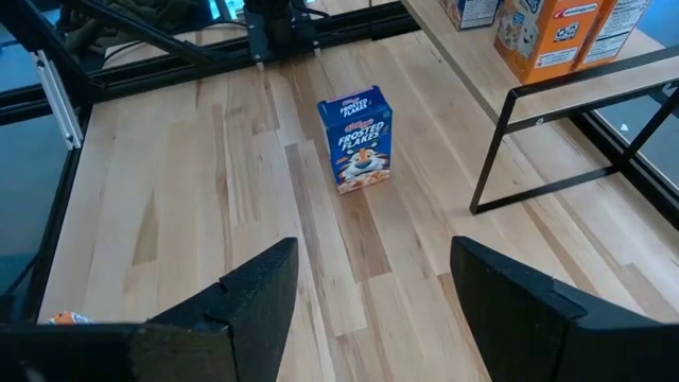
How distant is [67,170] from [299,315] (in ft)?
1.443

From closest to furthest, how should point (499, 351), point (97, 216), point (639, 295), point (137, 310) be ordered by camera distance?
1. point (499, 351)
2. point (639, 295)
3. point (137, 310)
4. point (97, 216)

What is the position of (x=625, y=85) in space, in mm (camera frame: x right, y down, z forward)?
(256, -98, 312)

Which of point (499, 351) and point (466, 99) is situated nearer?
point (499, 351)

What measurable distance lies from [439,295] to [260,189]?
26.6 cm

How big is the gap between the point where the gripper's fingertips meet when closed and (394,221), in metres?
0.319

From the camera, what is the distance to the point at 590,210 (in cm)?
40.8

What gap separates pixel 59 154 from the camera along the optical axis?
54.4 cm

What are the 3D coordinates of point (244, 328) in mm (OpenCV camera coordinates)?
(-19, 26, 65)

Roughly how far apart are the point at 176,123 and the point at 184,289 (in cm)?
29.5

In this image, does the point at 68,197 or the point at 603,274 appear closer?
the point at 603,274

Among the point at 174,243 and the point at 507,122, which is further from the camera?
the point at 174,243

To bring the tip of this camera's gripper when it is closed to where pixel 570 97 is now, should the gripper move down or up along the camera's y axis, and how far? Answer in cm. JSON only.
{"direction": "up", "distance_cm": 10.5}

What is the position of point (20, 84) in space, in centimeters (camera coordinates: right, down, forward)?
(-61.3, -20.3, 64.3)

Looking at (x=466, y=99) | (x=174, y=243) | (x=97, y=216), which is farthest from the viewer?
(x=466, y=99)

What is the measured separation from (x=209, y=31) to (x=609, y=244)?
78.2 centimetres

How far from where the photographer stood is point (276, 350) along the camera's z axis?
84 millimetres

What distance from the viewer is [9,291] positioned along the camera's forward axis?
1.298 ft

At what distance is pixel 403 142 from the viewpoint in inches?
19.55

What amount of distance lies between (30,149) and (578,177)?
82.5 centimetres

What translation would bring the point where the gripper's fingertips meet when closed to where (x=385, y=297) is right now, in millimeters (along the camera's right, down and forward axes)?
(32, 95, 262)

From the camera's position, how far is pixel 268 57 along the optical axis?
61.0 cm

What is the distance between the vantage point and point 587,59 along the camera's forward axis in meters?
0.317

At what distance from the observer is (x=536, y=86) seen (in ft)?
0.905

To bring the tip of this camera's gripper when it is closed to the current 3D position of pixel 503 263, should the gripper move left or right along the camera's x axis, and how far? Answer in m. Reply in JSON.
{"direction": "right", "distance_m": 0.028}

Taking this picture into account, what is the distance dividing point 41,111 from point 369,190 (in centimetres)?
60.5

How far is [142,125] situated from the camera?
0.567m
